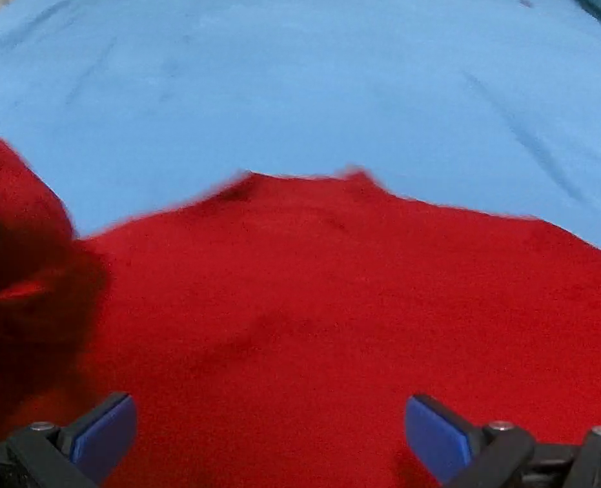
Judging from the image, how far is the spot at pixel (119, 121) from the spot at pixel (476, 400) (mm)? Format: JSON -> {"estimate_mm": 389}
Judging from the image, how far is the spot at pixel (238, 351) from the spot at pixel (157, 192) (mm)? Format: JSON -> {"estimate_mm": 160}
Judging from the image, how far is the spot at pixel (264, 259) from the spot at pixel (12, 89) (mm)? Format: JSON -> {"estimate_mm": 478}
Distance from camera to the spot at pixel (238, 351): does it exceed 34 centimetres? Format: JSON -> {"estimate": false}
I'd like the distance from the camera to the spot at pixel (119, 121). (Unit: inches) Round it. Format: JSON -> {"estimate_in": 17}
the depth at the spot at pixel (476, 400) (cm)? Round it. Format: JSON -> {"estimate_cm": 22}
